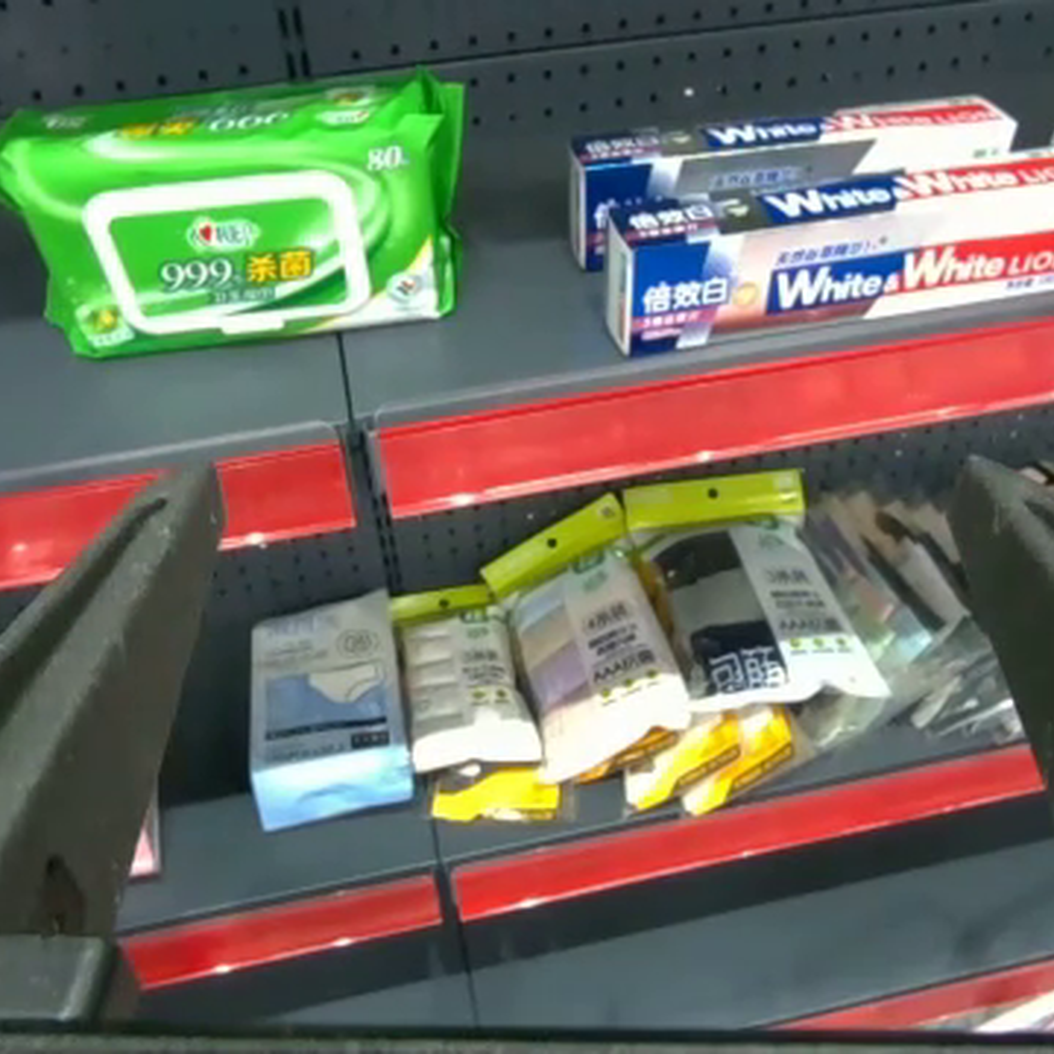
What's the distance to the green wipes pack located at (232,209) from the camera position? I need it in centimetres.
41.6 centimetres.
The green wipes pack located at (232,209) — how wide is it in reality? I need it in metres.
0.109 metres.
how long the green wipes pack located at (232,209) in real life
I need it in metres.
0.182 metres.
